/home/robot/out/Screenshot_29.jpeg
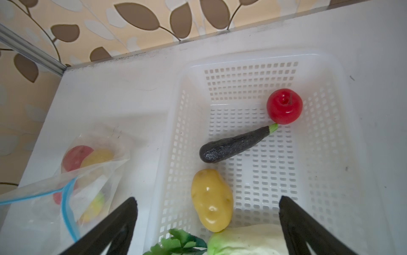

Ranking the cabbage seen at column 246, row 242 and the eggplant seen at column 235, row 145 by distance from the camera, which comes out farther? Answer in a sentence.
In this photo, of the cabbage seen at column 246, row 242 and the eggplant seen at column 235, row 145, the more distant one is the eggplant.
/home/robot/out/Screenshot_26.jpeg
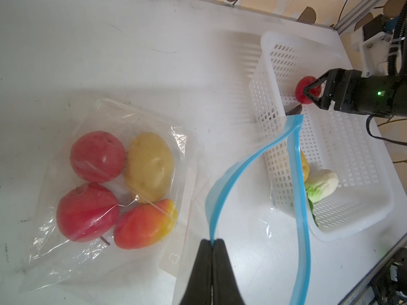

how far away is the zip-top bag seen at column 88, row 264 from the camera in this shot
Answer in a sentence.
Seen from the camera, the zip-top bag seen at column 88, row 264 lies at a depth of 8.9 inches.
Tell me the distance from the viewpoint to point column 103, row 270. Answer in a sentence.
Point column 103, row 270 sits 9.0 inches from the camera.
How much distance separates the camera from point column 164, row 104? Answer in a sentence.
The estimated depth of point column 164, row 104 from the camera is 12.4 inches.
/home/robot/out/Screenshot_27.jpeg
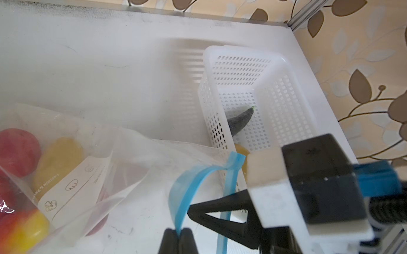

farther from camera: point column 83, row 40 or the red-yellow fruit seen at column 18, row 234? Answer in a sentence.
Comparing point column 83, row 40 with the red-yellow fruit seen at column 18, row 234, the object at greater depth is point column 83, row 40.
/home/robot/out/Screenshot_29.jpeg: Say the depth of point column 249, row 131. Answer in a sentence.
From where the picture was taken, point column 249, row 131 is about 12.0 inches away.
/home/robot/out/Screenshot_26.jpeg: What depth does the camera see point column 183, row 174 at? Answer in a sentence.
Point column 183, row 174 is at a depth of 11.6 inches.
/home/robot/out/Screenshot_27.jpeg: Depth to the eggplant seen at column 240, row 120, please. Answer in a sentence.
Relative to the camera, the eggplant seen at column 240, row 120 sits at a depth of 18.2 inches.
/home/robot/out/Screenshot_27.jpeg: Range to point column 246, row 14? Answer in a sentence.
The camera sees point column 246, row 14 at a depth of 28.0 inches.
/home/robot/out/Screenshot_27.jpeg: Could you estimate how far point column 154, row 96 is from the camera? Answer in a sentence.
The camera is separated from point column 154, row 96 by 16.4 inches.
